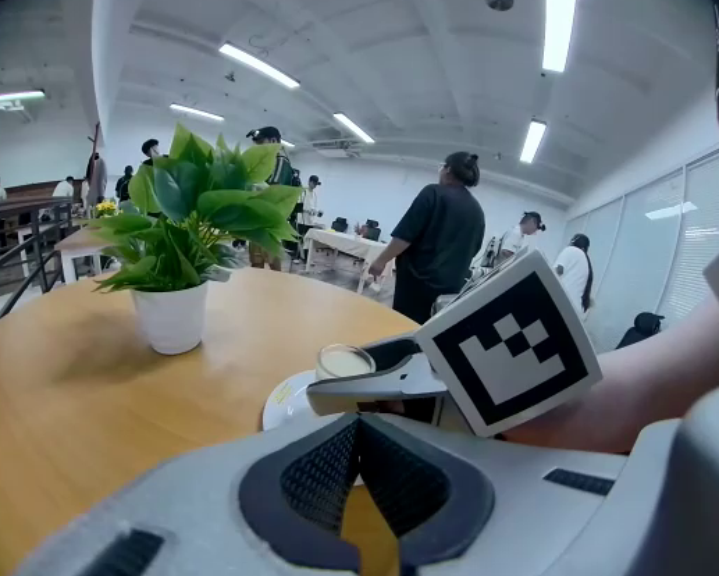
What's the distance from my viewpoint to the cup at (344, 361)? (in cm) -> About 19.1 centimeters.
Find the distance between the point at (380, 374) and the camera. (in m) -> Roughly 0.136 meters.
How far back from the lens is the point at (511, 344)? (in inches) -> Roughly 2.9 inches from the viewpoint.
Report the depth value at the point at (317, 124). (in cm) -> Somewhere near 467.5 centimeters.
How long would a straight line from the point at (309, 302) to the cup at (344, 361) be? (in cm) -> Roughly 34.4 centimeters.
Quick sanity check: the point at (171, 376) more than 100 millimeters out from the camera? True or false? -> True
